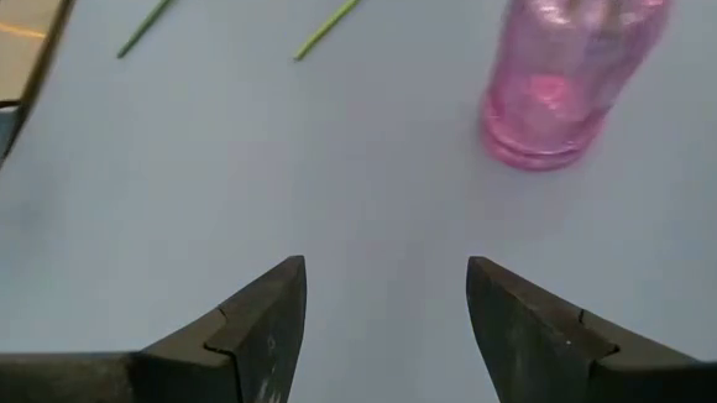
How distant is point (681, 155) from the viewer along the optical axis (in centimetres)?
22.3

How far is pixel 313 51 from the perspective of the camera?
29.3 centimetres

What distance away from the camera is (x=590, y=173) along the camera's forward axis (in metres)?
0.23

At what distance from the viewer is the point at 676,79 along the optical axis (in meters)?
0.24

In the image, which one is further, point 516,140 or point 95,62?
point 95,62

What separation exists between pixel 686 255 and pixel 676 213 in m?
0.02

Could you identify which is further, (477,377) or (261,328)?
(477,377)

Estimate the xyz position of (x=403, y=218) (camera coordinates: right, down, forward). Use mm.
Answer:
(26, 10, 233)

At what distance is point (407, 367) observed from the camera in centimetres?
20.2

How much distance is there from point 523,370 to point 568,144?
160 mm

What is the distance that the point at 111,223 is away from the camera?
26.0 cm

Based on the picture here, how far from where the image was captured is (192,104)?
0.953 ft

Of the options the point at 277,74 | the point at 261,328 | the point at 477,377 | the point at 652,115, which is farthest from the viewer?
the point at 277,74

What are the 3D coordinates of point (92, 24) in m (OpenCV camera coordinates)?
(-0.234, -0.156, 0.344)

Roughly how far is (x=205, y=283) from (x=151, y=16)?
0.24 metres

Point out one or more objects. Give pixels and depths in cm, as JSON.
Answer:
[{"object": "pink vase", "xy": [569, 68], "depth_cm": 16.0}]

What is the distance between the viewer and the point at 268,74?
291 mm

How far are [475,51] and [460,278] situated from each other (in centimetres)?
15.6
